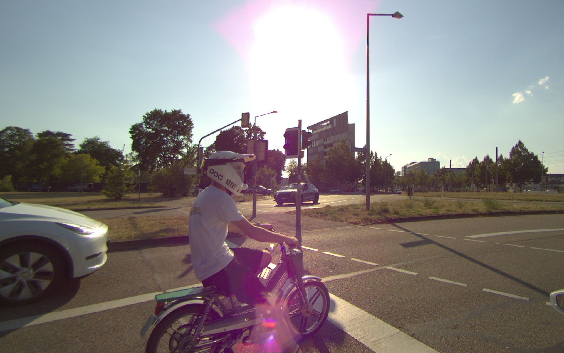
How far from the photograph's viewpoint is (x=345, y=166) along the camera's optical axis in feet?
227

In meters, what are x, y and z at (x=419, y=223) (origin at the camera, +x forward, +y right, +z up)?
(10.19, 4.75, -1.51)

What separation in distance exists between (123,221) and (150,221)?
30.8 inches

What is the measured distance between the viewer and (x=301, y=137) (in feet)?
31.8

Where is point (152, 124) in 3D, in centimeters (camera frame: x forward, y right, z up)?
(6933, -3166, 1245)

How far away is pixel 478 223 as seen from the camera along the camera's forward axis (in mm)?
10371

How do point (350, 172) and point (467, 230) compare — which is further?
point (350, 172)

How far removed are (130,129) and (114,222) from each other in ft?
228

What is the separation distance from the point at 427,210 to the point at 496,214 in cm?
338

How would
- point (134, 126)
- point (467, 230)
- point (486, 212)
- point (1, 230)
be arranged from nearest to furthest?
point (1, 230), point (467, 230), point (486, 212), point (134, 126)

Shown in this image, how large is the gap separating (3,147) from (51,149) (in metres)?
15.3

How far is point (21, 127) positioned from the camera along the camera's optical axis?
239ft

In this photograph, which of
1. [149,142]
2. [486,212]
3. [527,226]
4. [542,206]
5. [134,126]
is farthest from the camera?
[149,142]

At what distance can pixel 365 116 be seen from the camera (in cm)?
1429

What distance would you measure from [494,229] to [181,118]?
70.7 metres

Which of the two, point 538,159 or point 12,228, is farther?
point 538,159

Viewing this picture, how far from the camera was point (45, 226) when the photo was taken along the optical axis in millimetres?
3467

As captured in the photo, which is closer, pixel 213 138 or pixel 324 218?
pixel 324 218

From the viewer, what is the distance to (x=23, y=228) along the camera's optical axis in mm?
3310

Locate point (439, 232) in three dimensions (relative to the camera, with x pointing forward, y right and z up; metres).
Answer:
(8.43, 4.54, -1.51)

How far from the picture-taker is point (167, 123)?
72761mm

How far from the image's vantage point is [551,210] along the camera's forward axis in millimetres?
14978

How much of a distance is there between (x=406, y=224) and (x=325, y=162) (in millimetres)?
62280
